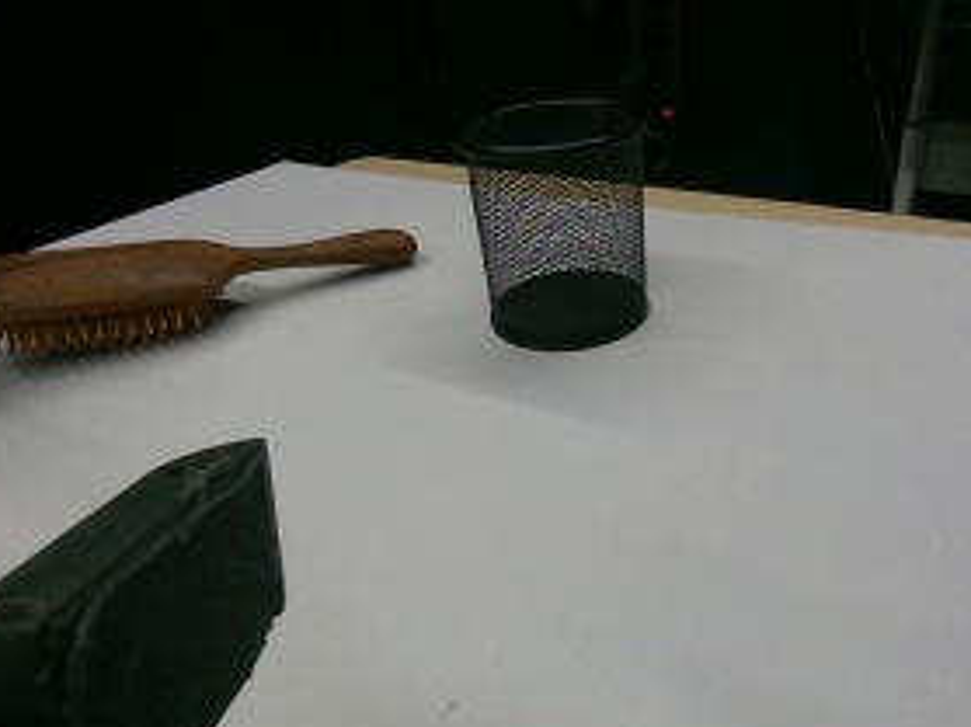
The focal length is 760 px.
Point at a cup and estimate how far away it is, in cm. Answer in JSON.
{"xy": [565, 217], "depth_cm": 32.9}
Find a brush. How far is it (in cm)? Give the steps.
Location: (116, 276)
Edge pixels: (177, 242), (185, 332)
Span in pixels = √((185 − 177)² + (332 − 242)²) = 90 px
Physical span ≈ 5.0 cm
Depth = focal length × physical span / span in pixels = 760 × 5.0 / 90 = 42.2 cm
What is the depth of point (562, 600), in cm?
23.6
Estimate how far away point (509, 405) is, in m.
0.33
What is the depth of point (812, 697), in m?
0.20
